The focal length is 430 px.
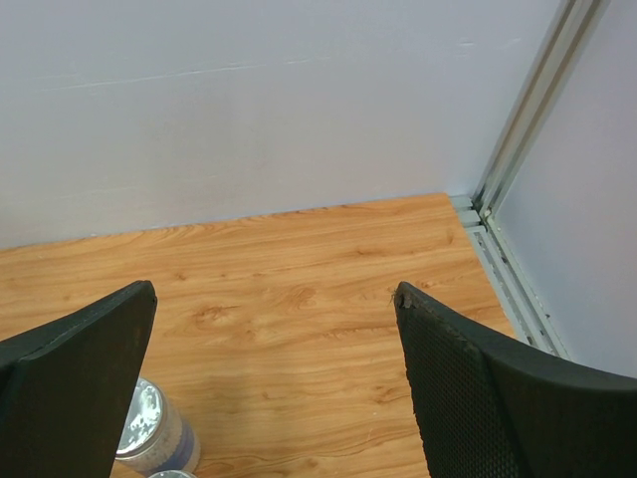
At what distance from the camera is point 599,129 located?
463 millimetres

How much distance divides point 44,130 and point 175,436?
0.356 metres

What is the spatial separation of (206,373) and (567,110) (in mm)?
507

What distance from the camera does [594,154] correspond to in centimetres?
47.3

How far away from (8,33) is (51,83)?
0.055m

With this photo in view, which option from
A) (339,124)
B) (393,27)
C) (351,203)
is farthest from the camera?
(351,203)

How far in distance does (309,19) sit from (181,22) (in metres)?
0.123

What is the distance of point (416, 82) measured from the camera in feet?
1.635

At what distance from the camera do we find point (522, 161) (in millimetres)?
595

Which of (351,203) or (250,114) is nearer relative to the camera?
(250,114)

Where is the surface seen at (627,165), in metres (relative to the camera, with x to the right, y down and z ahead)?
(0.301, -0.072, 0.438)

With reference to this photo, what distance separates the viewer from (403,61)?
1.552ft

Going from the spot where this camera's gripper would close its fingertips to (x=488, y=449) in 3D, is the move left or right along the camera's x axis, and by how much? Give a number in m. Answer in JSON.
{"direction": "right", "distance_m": 0.048}

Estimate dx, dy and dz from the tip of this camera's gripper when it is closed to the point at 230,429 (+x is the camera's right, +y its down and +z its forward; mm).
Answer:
(-77, 184, 300)

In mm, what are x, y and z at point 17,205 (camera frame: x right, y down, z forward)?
(-391, -43, 524)

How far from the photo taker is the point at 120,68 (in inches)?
16.28

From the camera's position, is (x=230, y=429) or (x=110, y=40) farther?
(x=230, y=429)

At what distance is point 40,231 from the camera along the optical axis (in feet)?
1.861

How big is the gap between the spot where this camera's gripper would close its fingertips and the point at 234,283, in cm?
42.0

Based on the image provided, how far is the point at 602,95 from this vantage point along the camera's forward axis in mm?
452

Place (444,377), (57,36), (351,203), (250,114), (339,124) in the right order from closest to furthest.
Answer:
1. (444,377)
2. (57,36)
3. (250,114)
4. (339,124)
5. (351,203)

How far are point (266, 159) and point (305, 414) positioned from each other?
0.307m

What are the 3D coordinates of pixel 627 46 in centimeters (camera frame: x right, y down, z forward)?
(28.7, -18.0, 41.7)

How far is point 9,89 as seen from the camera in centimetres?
40.6

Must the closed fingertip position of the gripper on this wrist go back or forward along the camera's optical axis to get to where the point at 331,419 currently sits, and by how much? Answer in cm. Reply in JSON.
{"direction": "forward", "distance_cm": 31.0}

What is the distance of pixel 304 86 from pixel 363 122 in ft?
0.312
